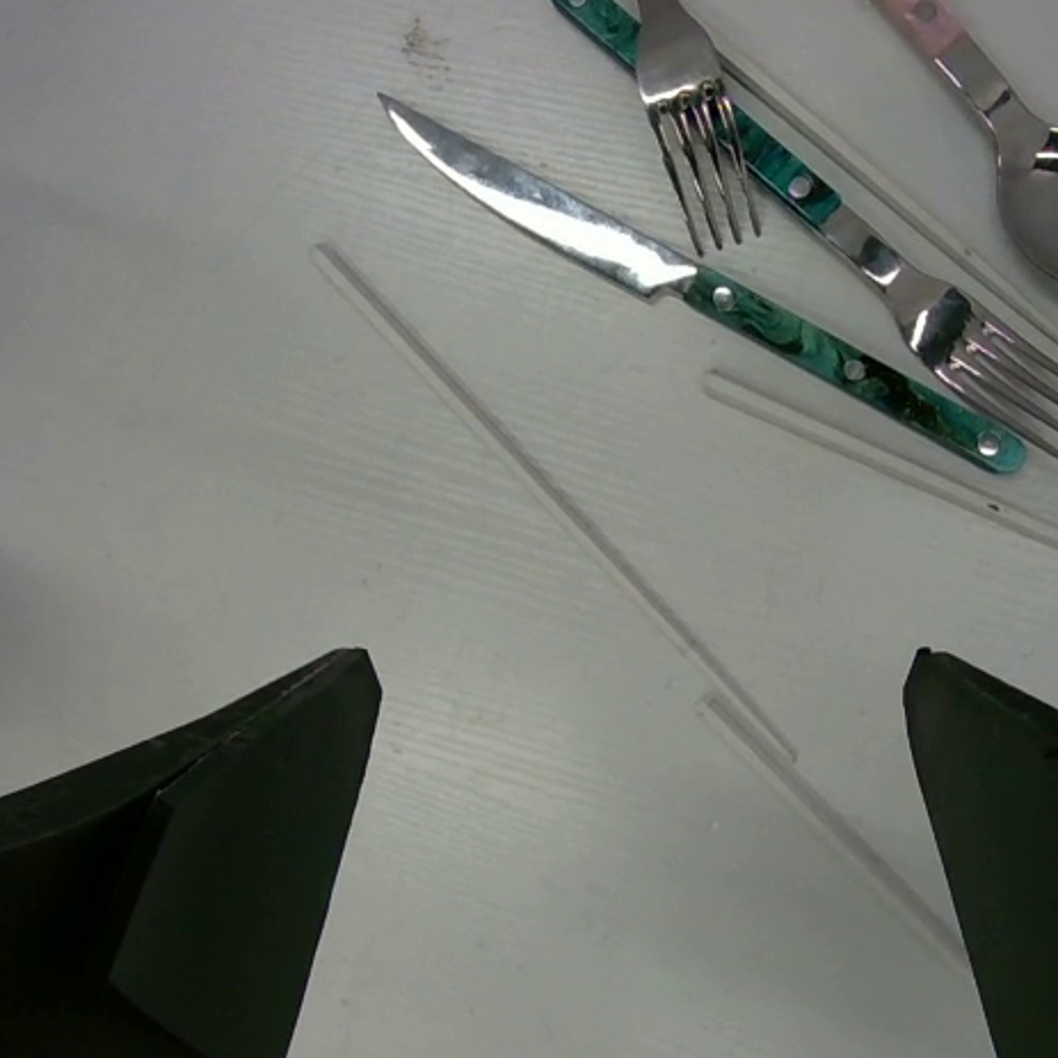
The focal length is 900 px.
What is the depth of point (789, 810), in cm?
29.5
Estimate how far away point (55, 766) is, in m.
0.337
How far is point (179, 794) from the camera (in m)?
0.089
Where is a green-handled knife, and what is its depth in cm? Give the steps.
Location: (533, 204)
Opposite edges: (402, 136), (1021, 467)
Size in the image = √((1021 - 402)² + (467 - 136)²) = 702 px
Actual size ≈ 22.3 cm
Distance = focal length × actual size / size in the image = 900 × 22.3 / 702 = 28.6 cm
